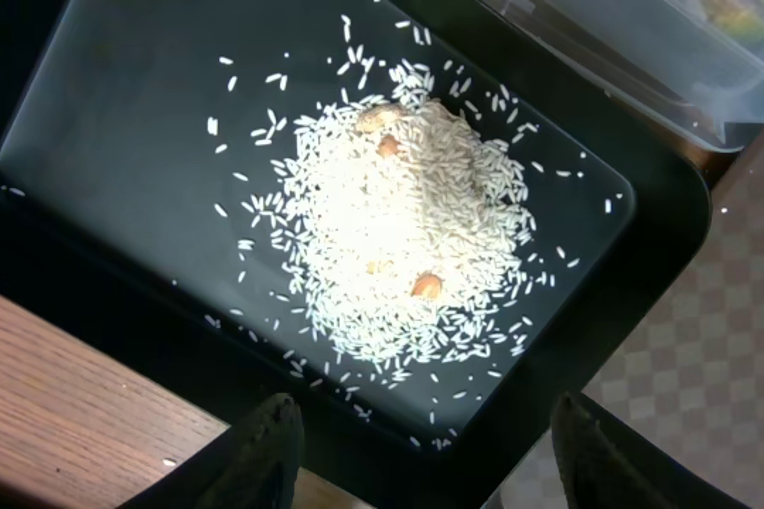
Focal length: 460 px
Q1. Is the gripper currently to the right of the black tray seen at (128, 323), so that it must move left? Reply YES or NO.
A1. YES

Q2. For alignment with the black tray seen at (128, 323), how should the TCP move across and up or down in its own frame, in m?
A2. Move the gripper 0.126 m to the left and 0.041 m down.

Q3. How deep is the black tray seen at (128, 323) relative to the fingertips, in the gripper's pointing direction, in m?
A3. Around 0.093 m to go.

